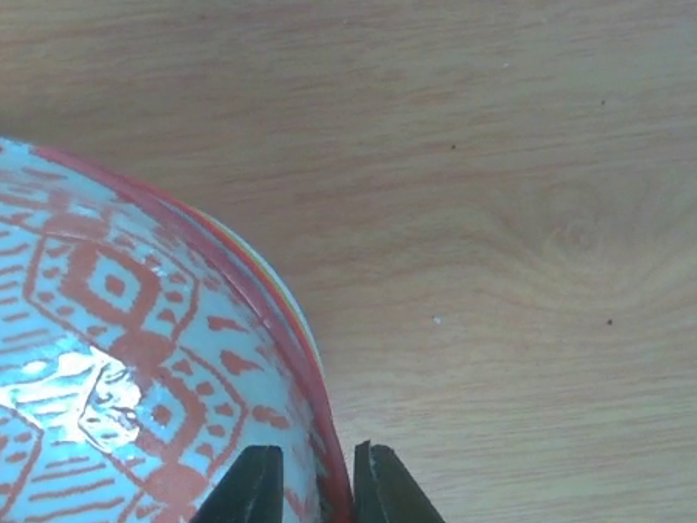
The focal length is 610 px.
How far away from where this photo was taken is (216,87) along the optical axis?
0.187m

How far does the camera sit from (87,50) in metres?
0.186

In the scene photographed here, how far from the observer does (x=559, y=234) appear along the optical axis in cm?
19.0

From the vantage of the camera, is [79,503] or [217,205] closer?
[79,503]

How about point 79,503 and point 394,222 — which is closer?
point 79,503

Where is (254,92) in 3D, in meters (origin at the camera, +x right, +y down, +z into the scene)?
(-0.029, -0.053, 0.188)

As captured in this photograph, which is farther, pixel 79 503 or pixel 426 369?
pixel 426 369

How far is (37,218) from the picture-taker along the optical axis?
11.8 centimetres

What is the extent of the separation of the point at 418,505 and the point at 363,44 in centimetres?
15.1

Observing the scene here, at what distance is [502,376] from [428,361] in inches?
0.92

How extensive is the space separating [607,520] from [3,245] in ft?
0.611

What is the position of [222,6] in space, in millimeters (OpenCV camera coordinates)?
(-39, -79, 187)

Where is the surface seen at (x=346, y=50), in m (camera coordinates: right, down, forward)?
(-0.001, -0.065, 0.188)

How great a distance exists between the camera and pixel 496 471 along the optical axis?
0.624 ft

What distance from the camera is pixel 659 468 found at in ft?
0.629

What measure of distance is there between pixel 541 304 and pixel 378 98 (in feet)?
0.264

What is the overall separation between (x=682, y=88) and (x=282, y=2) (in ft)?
0.412

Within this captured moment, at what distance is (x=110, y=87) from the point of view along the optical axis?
7.34 inches

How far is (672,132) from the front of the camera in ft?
0.626

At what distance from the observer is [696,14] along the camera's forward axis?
191 mm

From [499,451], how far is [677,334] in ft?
0.214
